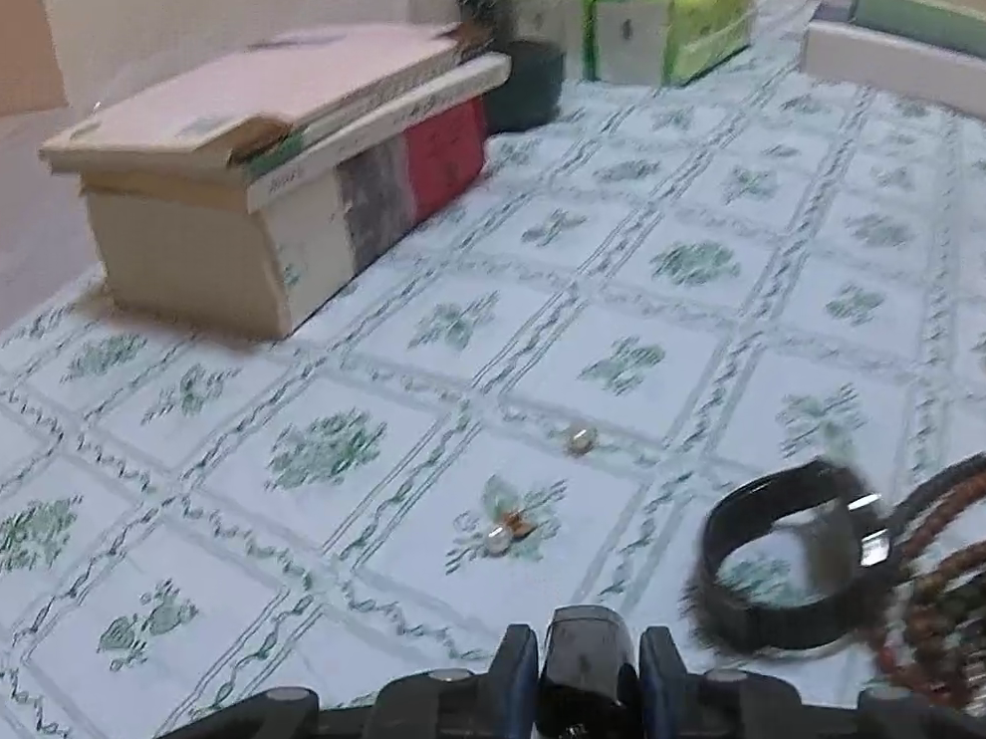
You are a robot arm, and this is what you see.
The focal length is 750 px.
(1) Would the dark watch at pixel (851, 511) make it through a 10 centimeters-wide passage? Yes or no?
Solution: yes
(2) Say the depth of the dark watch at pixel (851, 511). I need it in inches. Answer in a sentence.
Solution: The distance from the camera to the dark watch at pixel (851, 511) is 8 inches.
